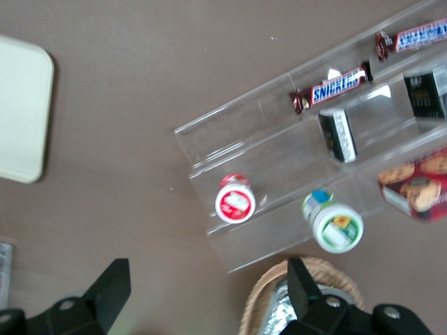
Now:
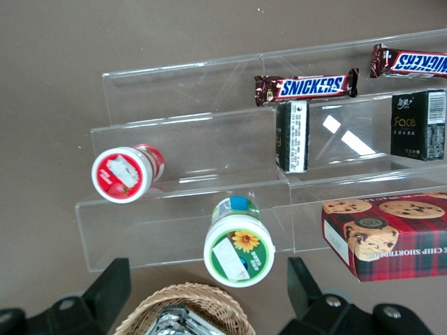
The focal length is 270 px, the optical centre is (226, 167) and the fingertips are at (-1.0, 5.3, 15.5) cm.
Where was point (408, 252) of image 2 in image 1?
out of view
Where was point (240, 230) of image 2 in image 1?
[336, 216]
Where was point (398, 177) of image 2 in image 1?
[428, 140]
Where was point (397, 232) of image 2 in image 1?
[439, 181]
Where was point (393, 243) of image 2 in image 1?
[439, 192]
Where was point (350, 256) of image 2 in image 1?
[411, 211]
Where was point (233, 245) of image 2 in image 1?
[335, 226]
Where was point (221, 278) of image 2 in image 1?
[333, 249]
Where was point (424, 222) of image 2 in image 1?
out of view
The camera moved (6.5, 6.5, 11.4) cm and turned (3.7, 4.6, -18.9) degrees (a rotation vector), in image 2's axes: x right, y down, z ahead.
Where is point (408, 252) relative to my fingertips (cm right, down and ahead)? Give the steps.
Same point in image 1: out of view, so can't triangulate
Depth ≈ 20.6 cm
Right of the camera = (x - centre x) × depth / focal length = (408 - 226) × 20.6 / 270 = 13.9 cm
Down from the camera = (y - centre y) × depth / focal length = (252 - 167) × 20.6 / 270 = 6.5 cm
Offset = (right, down, depth) - fingertips = (13.9, 6.5, 20.6) - (-1.0, 5.3, 15.5) = (14.9, 1.2, 5.1) cm
Between the fingers? no
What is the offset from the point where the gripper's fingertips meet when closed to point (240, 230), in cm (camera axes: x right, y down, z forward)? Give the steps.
Same point in image 1: (336, 216)
Lens distortion: small
Without the rotation = (336, 216) rotated by (-3.7, -4.6, 18.9) degrees = (289, 262)
Parallax in x = 289 - 240 = 49 px
Pixels from centre = 289 - 226 = 63 px
Depth = (focal length × move right - pixels from centre × move ahead) / parallax = (270 × 6.5 - 63 × 11.4) / 49 = (1755 - 718.2) / 49 = 1036.8 / 49 = 21.2 cm
Right of the camera = (x - centre x) × depth / focal length = (240 - 226) × 21.2 / 270 = 1.1 cm
Down from the camera = (y - centre y) × depth / focal length = (230 - 167) × 21.2 / 270 = 4.9 cm
Offset = (right, down, depth) - fingertips = (1.1, 4.9, 21.2) - (-1.0, 5.3, 15.5) = (2.1, -0.4, 5.7) cm
Between the fingers? no
